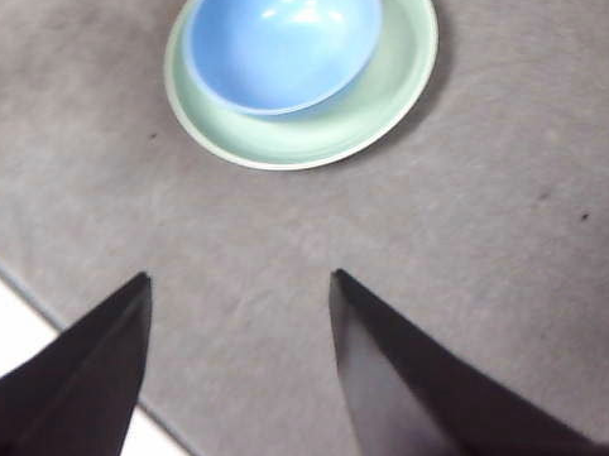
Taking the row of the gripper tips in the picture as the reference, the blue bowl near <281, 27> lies above it.
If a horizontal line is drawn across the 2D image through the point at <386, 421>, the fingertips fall above it.
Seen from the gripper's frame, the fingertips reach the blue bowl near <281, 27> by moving 0.03 metres right, 0.00 metres up and 0.35 metres forward.
